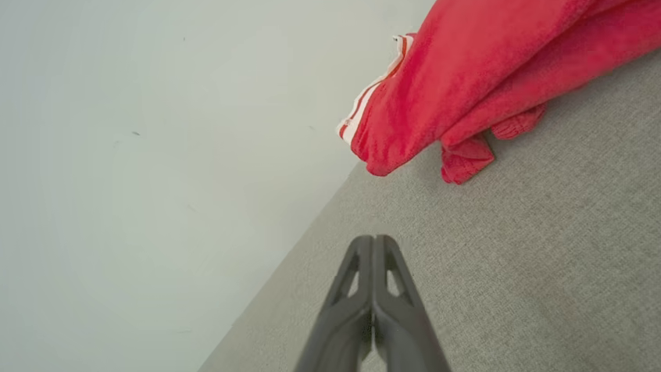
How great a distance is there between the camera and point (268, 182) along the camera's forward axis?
2.081 feet

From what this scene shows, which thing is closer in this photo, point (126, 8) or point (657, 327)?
point (657, 327)

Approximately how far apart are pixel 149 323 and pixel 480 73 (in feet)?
2.590

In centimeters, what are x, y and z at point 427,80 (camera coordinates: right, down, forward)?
(5.5, -6.0, 21.5)

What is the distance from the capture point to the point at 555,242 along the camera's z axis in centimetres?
16.8

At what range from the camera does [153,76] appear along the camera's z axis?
55.2 cm

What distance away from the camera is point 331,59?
53.6 centimetres

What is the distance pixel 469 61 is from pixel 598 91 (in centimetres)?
7.1

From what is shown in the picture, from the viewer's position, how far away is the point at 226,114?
578mm

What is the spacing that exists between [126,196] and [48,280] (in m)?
0.232

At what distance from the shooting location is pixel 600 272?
145 millimetres

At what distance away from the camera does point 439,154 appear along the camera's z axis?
288 mm

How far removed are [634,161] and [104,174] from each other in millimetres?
665

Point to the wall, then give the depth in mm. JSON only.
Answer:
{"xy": [43, 161], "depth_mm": 599}

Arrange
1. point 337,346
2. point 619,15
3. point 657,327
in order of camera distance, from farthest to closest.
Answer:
point 619,15 > point 657,327 > point 337,346

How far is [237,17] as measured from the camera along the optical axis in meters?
0.514

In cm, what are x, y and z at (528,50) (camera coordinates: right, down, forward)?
(9.2, -6.4, 17.1)

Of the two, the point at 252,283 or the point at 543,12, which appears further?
the point at 252,283
